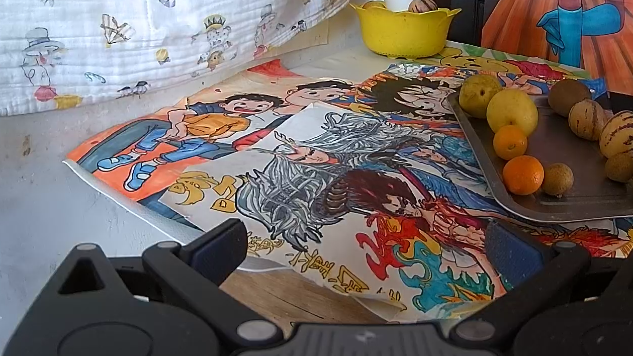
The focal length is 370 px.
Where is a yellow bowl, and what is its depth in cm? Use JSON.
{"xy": [389, 33], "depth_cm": 67.4}
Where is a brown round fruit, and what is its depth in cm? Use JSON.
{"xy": [559, 178], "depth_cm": 26.1}
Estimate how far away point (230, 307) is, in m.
0.06
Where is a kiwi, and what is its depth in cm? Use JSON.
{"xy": [568, 92], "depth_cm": 42.5}
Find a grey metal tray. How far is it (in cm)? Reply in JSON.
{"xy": [593, 196], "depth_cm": 26.9}
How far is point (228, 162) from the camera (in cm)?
29.3
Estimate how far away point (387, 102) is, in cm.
47.6
